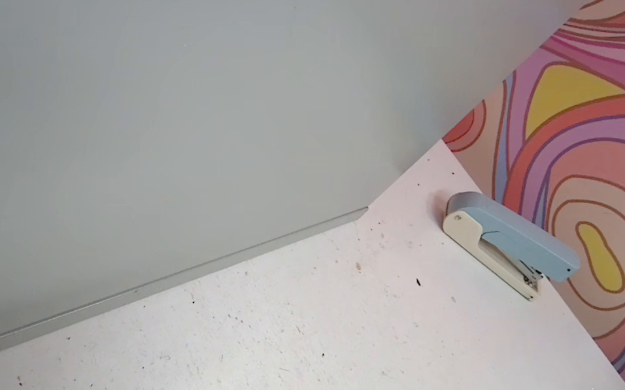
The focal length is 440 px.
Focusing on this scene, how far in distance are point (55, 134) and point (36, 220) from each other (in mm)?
47

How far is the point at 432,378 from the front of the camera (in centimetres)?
42.1

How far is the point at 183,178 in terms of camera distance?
20.2 centimetres

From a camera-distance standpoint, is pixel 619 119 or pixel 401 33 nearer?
pixel 401 33

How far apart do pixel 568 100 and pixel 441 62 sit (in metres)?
0.474

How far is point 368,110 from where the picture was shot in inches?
10.57

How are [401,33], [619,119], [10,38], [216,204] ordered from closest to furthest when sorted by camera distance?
1. [10,38]
2. [401,33]
3. [216,204]
4. [619,119]

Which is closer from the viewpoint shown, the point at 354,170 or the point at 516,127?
the point at 354,170

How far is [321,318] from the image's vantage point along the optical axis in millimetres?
384

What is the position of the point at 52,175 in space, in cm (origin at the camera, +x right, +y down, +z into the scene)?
(-9.3, -0.7, 14.3)

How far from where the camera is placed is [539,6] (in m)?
0.296

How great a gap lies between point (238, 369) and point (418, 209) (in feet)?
1.096

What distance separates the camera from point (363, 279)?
0.444 m

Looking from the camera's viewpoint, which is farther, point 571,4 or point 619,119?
point 619,119

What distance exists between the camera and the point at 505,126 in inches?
28.76

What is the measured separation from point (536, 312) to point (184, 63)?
569 mm

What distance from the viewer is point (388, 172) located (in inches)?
16.23

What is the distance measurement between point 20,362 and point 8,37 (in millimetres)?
209

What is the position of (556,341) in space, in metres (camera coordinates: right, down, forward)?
(0.282, 0.168, 0.576)

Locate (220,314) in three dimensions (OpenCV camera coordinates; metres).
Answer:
(-0.072, 0.087, 0.326)

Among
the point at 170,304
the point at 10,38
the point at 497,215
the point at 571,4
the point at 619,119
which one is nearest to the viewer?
the point at 10,38

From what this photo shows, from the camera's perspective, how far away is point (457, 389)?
432 mm

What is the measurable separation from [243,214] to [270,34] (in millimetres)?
143
